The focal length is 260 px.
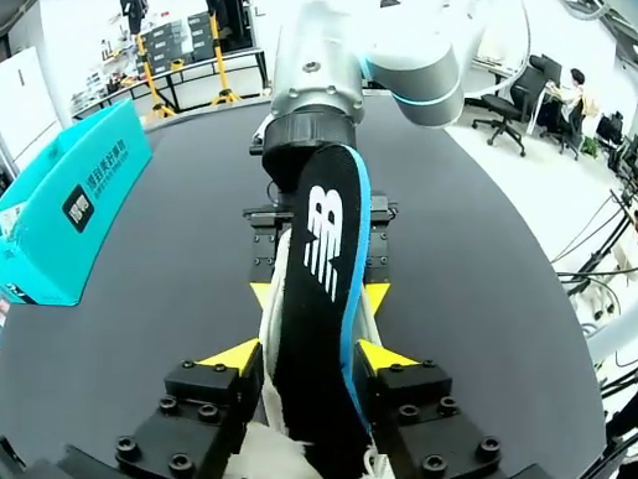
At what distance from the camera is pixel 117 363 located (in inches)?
7.99

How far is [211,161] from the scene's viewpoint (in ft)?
1.480

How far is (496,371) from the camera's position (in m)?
0.196

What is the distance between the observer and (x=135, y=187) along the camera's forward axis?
418mm

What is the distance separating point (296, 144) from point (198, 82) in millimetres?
3176

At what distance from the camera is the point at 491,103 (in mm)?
1877

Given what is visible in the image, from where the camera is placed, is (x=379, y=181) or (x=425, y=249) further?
(x=379, y=181)

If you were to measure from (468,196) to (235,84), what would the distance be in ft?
9.591

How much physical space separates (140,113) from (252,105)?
3.085 m

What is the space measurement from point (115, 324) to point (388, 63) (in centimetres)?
43.0

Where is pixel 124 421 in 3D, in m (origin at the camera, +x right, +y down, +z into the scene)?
(-0.197, 0.187, 0.161)

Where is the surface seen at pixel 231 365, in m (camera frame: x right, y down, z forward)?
(-0.033, 0.048, 0.088)

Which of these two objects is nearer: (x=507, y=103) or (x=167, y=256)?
(x=167, y=256)

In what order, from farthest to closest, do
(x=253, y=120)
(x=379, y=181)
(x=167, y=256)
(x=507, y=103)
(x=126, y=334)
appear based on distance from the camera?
(x=507, y=103) > (x=253, y=120) > (x=379, y=181) > (x=167, y=256) > (x=126, y=334)

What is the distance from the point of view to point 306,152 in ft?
0.558

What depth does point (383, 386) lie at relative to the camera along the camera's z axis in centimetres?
7.4

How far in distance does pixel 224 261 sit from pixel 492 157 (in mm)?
2497

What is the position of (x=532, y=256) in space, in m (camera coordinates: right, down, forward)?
(0.310, 0.024, 0.286)

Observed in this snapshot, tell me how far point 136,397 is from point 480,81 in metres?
3.914

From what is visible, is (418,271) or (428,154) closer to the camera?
(418,271)

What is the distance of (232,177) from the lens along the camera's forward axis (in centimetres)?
41.0

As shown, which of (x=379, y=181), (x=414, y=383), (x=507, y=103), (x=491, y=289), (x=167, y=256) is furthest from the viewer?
(x=507, y=103)

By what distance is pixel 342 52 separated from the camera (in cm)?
21.8
